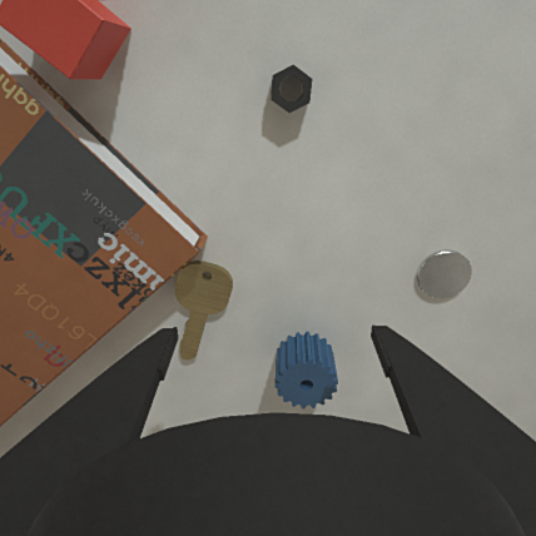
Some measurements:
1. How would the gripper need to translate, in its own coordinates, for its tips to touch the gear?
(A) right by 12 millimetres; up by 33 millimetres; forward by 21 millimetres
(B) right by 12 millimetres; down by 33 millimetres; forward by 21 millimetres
B
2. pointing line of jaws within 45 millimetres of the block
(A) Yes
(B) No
B
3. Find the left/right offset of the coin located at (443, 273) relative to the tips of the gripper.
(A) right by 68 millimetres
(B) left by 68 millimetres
A
